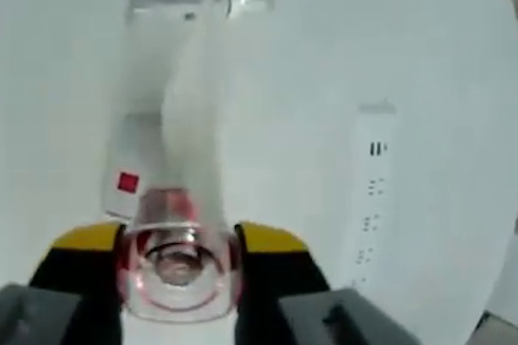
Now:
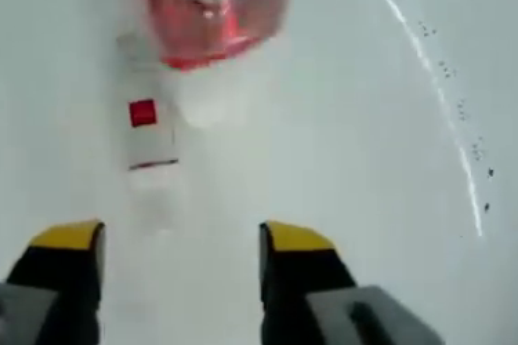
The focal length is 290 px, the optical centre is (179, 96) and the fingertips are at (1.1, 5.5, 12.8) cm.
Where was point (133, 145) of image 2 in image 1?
[113, 195]
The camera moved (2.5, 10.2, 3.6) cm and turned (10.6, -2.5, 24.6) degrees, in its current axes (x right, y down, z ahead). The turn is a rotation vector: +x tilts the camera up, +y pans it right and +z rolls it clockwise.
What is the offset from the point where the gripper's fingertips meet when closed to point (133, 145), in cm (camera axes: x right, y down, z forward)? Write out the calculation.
Same point in image 1: (113, 195)
Lens distortion: small
With the camera's turn undone = (113, 195) rotated by (-10.6, 2.5, -24.6) degrees = (183, 276)
Shift in y = 276 − 145 = 131 px
Pixels from centre = 276 − 96 = 180 px
Depth = (focal length × move down − pixels from centre × move ahead) / shift = (290 × 10.2 − 180 × 3.6) / 131 = (2958 − 648) / 131 = 2310 / 131 = 17.6 cm
Right of the camera = (x − centre x) × depth / focal length = (133 − 179) × 17.6 / 290 = -2.8 cm
Down from the camera = (y − centre y) × depth / focal length = (145 − 96) × 17.6 / 290 = 3.0 cm
From the fingertips = (right, down, depth) − fingertips = (-2.8, 3.0, 17.6) − (1.1, 5.5, 12.8) = (-3.9, -2.5, 4.8) cm
Between the fingers? no
